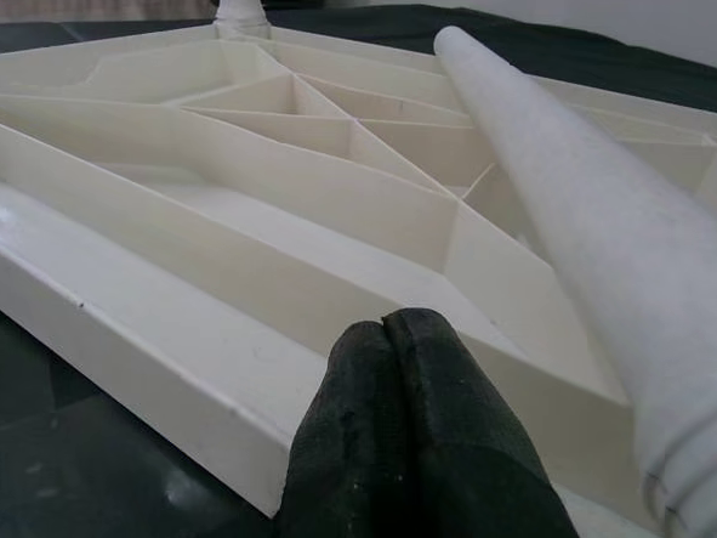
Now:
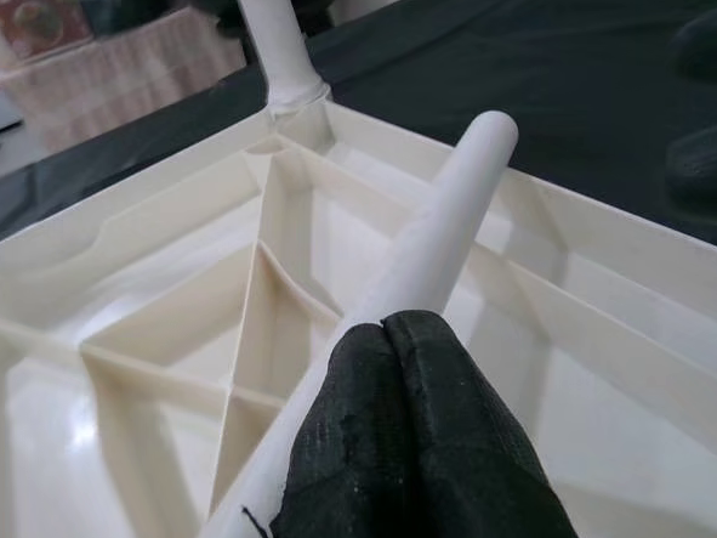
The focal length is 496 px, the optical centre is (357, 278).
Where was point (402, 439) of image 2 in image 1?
on the gripper
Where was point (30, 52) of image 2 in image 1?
out of view
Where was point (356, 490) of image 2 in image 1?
on the gripper
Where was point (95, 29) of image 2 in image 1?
out of view
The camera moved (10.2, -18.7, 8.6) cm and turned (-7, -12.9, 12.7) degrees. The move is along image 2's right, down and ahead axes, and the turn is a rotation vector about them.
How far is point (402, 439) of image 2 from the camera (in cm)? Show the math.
In image 1: it moves with the camera, so can't triangulate
Estimated depth ≈ 6.4 cm
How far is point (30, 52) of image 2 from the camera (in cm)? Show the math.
In image 1: out of view, so can't triangulate
Estimated depth ≈ 95.7 cm
